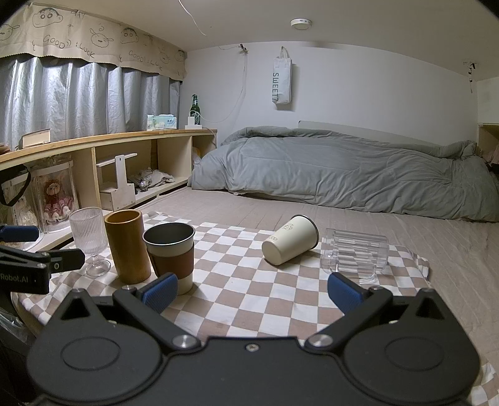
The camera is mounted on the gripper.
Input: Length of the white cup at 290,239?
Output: 4.9 inches
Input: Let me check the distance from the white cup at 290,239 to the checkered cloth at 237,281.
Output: 5.1 inches
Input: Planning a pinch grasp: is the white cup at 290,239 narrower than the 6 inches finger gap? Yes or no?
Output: Yes
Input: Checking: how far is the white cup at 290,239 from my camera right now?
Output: 17.6 inches
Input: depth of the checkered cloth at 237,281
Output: 15.8 inches
